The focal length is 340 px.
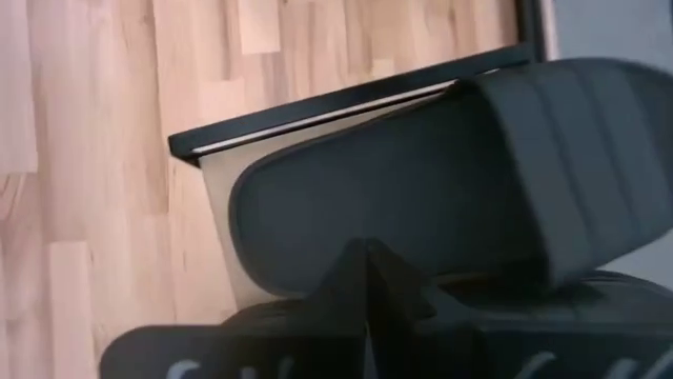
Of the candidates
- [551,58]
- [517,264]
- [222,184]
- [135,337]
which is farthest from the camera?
[551,58]

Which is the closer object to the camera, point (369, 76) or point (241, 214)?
point (241, 214)

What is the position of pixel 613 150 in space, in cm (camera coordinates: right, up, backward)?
(13.2, 1.9, -15.8)

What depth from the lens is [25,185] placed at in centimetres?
36.8

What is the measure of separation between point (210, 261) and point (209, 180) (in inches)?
6.99

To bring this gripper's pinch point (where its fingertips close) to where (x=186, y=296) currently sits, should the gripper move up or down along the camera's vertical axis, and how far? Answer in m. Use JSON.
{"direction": "down", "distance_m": 0.095}

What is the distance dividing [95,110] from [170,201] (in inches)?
5.18

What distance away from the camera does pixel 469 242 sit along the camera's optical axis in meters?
0.18

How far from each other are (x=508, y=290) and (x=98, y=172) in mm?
403

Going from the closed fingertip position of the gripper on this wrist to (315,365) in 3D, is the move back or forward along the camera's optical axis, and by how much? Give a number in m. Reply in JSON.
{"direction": "back", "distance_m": 0.074}

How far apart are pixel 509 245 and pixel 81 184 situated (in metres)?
0.41

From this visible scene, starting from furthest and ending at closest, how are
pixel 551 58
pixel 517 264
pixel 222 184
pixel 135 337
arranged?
pixel 551 58 > pixel 222 184 > pixel 517 264 > pixel 135 337

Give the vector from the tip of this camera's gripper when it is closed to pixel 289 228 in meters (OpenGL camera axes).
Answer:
(-0.033, -0.001, -0.070)

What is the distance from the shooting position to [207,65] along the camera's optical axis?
36.8 centimetres

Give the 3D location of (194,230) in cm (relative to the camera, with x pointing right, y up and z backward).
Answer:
(-15.0, -4.2, -36.5)

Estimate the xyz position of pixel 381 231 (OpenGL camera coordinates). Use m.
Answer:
(0.026, -0.022, -0.184)

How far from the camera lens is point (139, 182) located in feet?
1.20

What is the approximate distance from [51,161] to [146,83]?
0.14m

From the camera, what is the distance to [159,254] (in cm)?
36.5

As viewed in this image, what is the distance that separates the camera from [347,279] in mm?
75

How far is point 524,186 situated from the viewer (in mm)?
150

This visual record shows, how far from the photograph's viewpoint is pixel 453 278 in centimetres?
18.3

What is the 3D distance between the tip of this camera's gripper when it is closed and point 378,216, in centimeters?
7.7

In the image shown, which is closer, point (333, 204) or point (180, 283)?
point (333, 204)

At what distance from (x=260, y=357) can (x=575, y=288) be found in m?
0.19

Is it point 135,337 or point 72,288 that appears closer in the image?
point 135,337

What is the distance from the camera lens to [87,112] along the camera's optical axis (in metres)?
0.37
